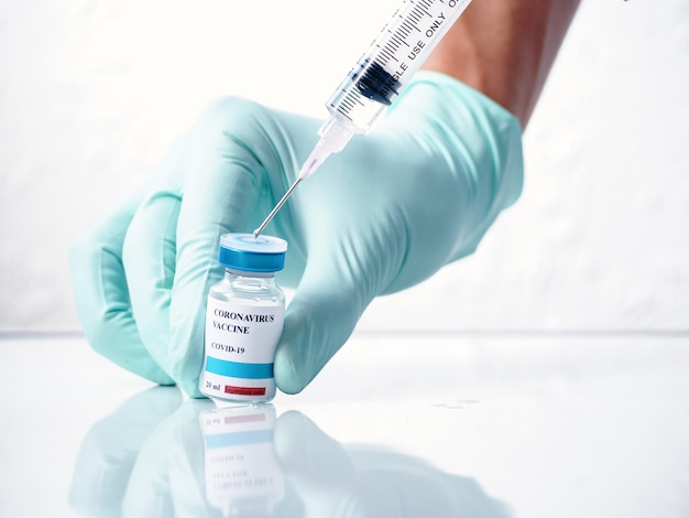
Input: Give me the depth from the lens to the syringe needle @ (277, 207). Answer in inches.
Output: Roughly 17.8 in from the viewpoint.
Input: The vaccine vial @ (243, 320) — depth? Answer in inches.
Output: Approximately 17.2 in.
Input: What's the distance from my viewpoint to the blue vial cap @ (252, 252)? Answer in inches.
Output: Somewhere near 17.0 in.
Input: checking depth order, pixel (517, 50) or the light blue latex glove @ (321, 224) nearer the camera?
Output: The light blue latex glove @ (321, 224).
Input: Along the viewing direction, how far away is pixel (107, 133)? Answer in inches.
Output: Estimated at 27.3 in.
